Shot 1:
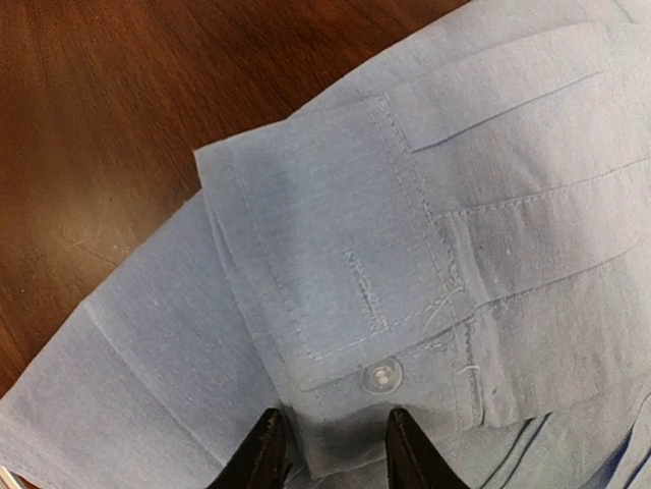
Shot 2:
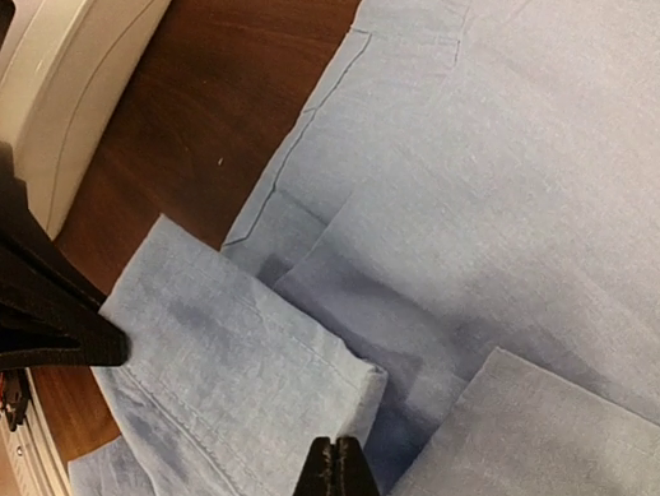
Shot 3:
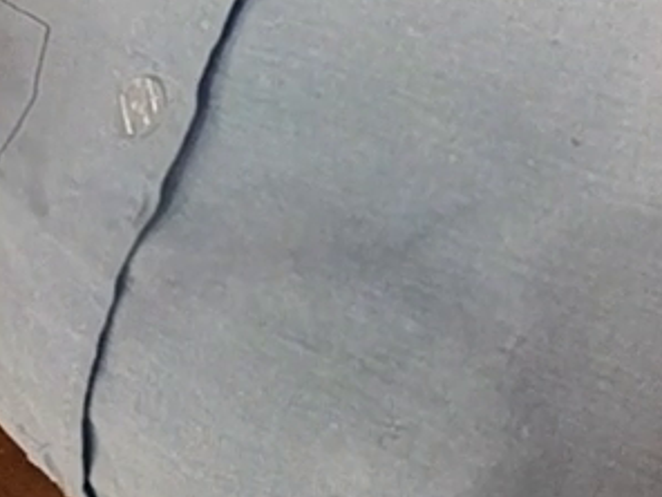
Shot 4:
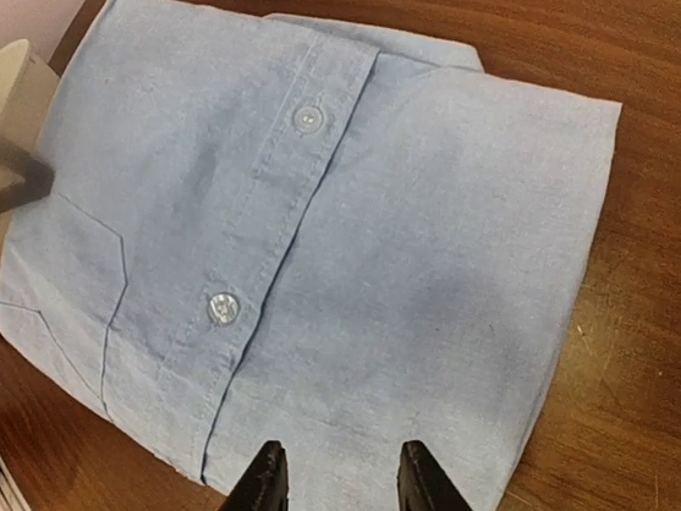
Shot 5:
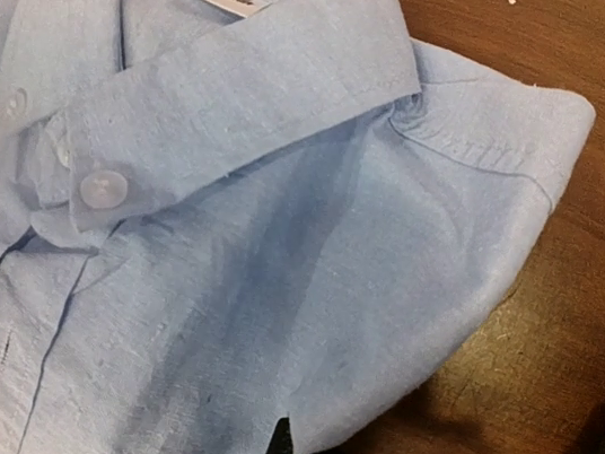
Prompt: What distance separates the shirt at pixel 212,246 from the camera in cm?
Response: About 10.5 cm.

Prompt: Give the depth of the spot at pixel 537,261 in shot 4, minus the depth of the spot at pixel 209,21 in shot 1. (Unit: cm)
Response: 5.2 cm.

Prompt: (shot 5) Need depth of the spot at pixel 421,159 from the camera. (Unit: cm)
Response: About 9.8 cm.

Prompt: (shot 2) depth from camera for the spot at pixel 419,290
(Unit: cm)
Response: About 14.5 cm.

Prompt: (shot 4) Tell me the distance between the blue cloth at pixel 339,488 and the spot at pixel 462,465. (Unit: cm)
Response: About 5.3 cm.

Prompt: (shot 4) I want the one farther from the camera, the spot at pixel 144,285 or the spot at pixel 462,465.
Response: The spot at pixel 144,285.

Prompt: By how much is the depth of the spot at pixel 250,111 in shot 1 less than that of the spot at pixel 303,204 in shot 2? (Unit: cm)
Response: 8.4 cm.

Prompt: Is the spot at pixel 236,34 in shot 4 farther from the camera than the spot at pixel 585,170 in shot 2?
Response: Yes.

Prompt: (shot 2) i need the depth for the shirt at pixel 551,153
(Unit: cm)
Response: About 12.5 cm.

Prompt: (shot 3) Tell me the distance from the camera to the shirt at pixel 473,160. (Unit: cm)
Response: About 12.4 cm.

